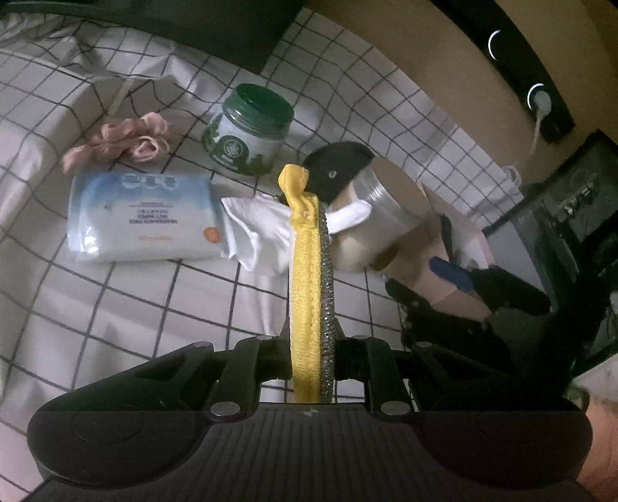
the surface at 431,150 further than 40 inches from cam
No
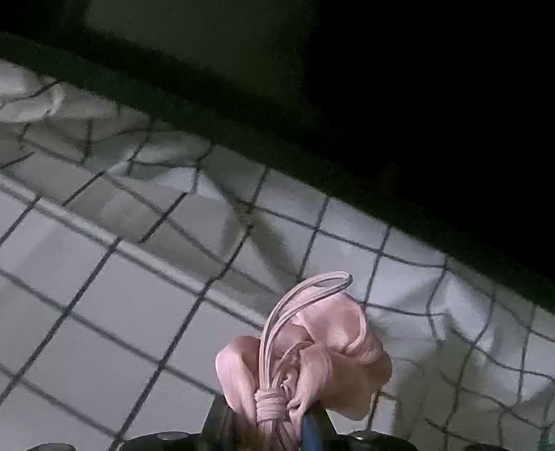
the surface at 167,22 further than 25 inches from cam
No
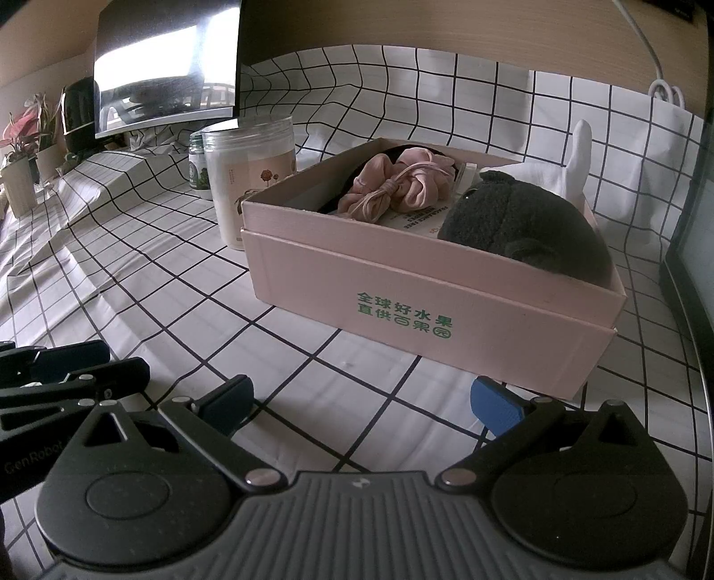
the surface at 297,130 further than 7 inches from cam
Yes
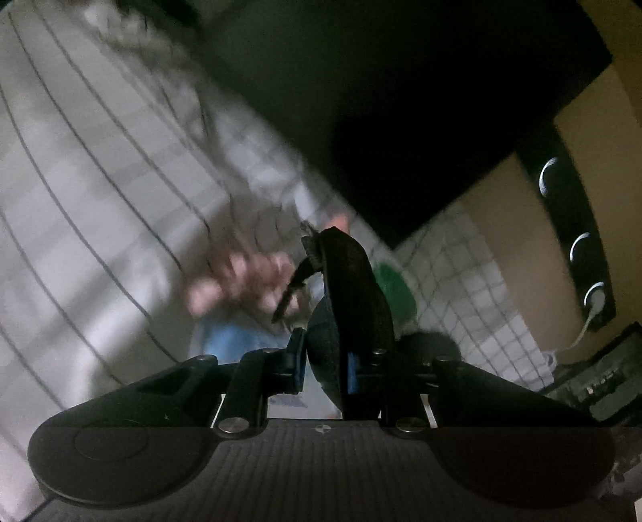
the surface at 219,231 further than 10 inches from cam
No
